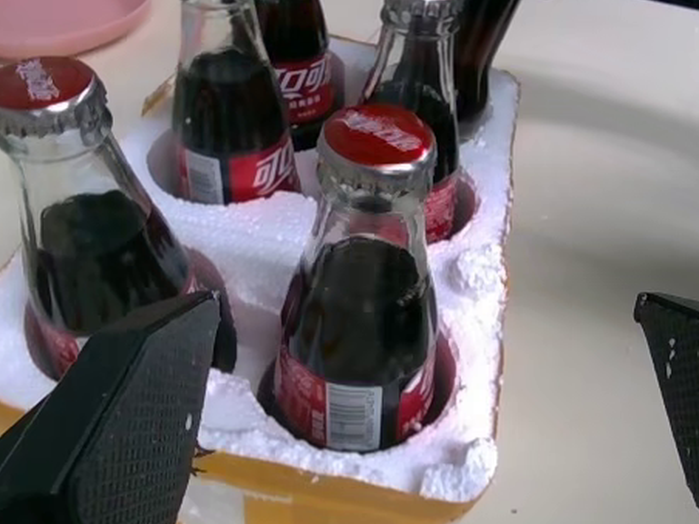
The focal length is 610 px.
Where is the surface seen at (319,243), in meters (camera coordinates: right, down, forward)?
(-0.008, -0.005, 0.161)

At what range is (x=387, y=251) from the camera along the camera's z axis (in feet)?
0.514

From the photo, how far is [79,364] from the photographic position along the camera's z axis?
74mm

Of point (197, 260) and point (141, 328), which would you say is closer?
point (141, 328)

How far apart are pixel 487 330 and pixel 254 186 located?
0.362 feet

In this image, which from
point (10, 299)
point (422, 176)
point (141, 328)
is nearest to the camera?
point (141, 328)

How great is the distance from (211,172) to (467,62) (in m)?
0.131

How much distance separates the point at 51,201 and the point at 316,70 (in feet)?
0.582

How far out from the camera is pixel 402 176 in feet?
0.466

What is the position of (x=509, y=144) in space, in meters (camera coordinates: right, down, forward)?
(0.077, -0.057, 0.292)

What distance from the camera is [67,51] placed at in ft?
1.654

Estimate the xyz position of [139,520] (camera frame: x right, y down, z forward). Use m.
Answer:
(-0.024, 0.030, 0.071)

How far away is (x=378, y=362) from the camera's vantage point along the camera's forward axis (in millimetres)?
172

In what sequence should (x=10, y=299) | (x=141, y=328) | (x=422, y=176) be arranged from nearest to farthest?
(x=141, y=328) → (x=422, y=176) → (x=10, y=299)

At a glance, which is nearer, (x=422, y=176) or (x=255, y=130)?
(x=422, y=176)

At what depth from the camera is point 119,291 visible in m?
0.183

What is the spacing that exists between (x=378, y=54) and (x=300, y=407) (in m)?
0.130

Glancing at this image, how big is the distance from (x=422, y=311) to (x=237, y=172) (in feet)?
0.363

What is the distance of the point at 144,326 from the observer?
80 mm

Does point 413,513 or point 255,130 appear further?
point 255,130

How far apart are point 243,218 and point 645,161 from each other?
33.8 cm

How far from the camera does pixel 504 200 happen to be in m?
0.264

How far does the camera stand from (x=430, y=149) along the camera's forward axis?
146mm
